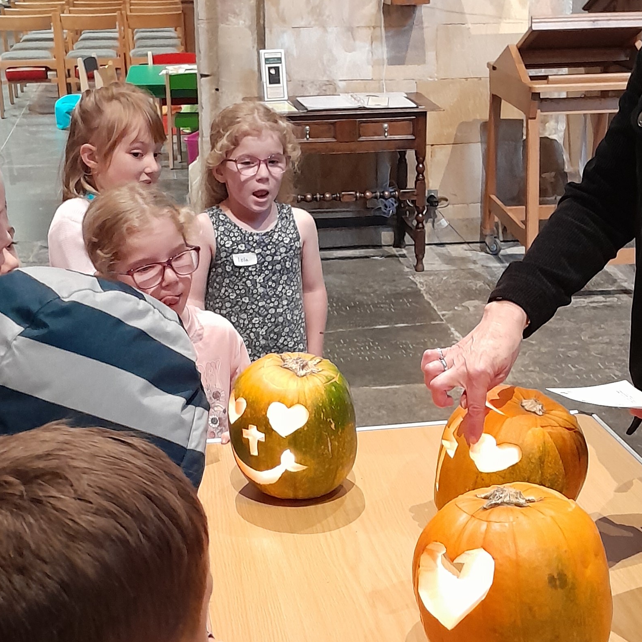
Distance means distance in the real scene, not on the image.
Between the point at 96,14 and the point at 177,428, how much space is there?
10.7m

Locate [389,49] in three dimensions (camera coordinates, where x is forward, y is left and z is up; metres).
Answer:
(7.11, -0.42, 1.64)

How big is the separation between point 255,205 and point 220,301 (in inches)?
12.0

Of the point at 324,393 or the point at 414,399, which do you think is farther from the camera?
the point at 414,399

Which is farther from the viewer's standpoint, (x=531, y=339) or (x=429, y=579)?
(x=531, y=339)

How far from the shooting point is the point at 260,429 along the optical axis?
1.89 metres

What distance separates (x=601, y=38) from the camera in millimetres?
6900

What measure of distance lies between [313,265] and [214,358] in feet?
2.76

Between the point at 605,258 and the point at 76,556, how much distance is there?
1390 mm

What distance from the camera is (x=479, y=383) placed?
174 cm

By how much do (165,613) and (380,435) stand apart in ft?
4.35

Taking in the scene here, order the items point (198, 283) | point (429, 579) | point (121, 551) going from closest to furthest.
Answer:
point (121, 551)
point (429, 579)
point (198, 283)

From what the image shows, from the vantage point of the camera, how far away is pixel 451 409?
13.6ft

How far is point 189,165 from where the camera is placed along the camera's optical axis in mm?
8608

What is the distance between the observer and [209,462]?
84.4 inches

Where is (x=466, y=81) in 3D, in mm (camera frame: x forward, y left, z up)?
(7300, -914, 1495)

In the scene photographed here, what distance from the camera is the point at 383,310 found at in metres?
6.18

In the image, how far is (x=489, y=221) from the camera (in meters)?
7.43

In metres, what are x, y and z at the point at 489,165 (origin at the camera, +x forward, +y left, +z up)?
(7.27, -1.06, 0.97)

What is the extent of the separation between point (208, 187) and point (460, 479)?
6.83 feet

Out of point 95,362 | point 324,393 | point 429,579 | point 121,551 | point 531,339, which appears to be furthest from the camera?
point 531,339

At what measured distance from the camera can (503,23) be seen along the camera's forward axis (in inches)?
284

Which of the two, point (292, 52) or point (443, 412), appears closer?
point (443, 412)
